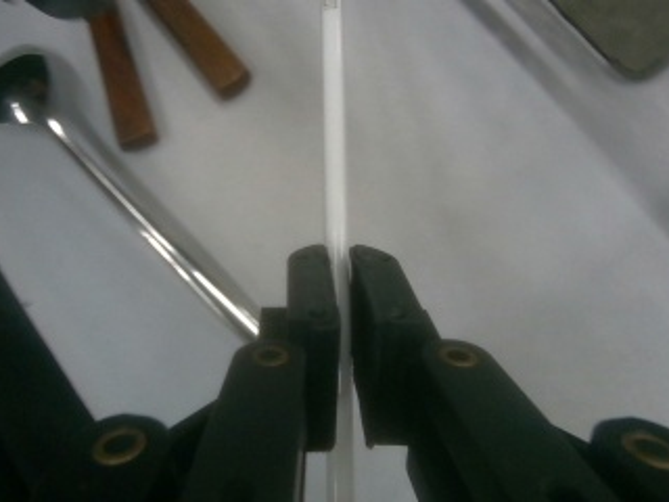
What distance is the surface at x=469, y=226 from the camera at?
around 0.179 meters
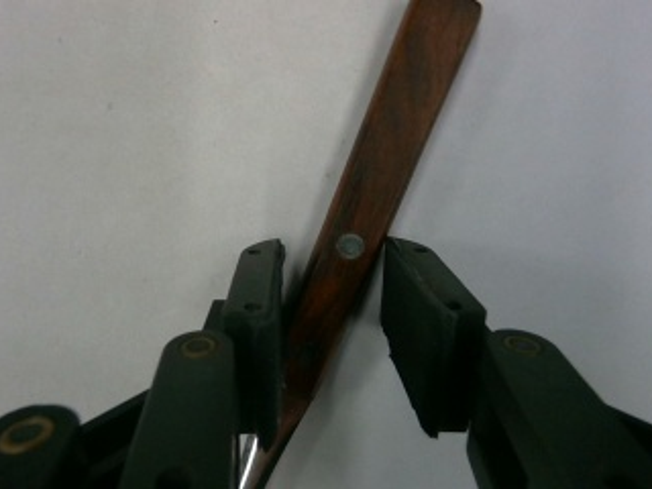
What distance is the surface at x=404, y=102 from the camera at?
around 0.088 meters
